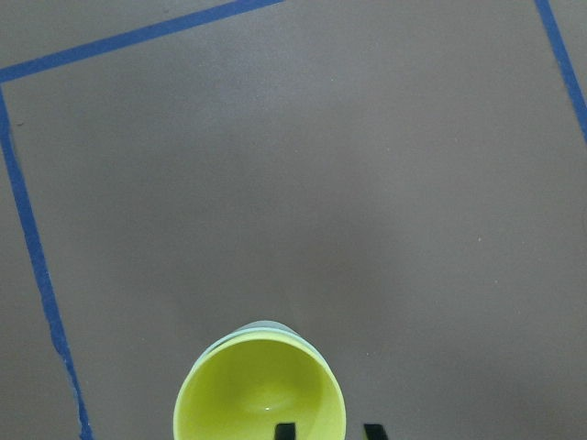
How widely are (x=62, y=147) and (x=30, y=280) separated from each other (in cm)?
9.6

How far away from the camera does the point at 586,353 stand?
0.299 meters

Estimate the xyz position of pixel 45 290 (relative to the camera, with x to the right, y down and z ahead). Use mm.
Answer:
(-171, 49, 291)

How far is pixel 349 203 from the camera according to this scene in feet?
0.989

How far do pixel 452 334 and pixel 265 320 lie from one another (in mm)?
132

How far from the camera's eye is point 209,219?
11.73 inches

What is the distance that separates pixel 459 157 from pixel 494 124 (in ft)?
0.118

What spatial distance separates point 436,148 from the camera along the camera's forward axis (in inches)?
12.05

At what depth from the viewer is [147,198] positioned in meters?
0.298

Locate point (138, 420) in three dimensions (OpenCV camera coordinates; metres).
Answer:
(-0.106, 0.137, 0.287)

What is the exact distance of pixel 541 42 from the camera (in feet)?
1.028

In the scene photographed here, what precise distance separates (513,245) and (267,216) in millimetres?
177

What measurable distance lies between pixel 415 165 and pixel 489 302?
0.110 meters

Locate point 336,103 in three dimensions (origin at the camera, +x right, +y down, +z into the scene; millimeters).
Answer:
(31, -84, 306)

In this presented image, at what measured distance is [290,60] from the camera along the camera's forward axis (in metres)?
0.308

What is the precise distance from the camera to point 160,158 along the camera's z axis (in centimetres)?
30.0

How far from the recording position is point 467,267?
30.1 centimetres

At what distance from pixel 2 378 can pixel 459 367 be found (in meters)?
0.314
